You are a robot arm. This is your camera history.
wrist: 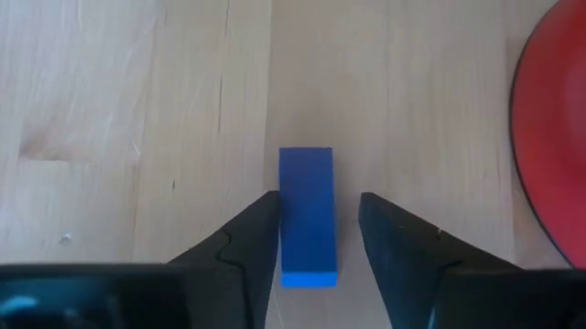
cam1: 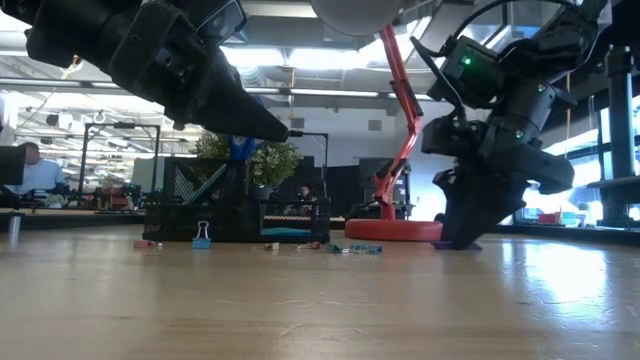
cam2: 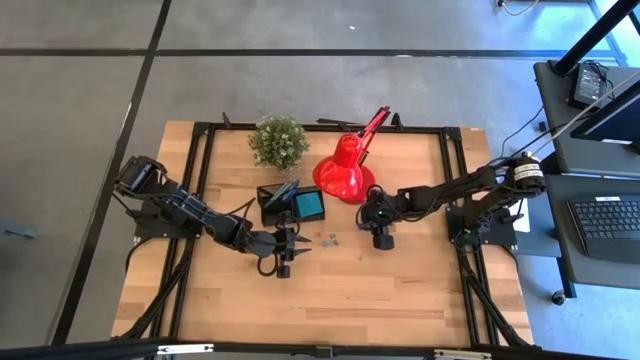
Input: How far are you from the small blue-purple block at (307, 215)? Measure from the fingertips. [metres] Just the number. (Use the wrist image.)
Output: 0.012
